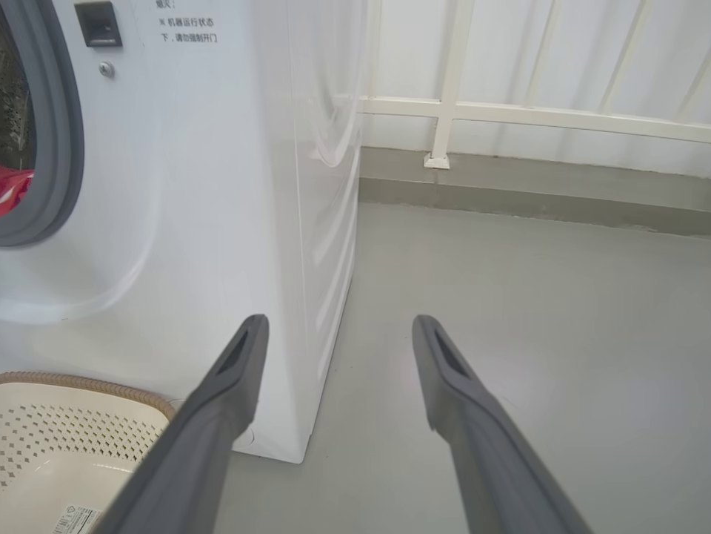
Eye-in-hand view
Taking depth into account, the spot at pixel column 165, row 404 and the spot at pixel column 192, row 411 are 13.5 in apart.
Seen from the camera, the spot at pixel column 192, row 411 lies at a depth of 2.6 in.
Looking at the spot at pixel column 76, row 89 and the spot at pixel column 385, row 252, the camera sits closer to the spot at pixel column 76, row 89.
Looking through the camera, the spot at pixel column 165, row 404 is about 13.7 in away.
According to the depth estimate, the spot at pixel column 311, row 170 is 10.6 in from the camera.
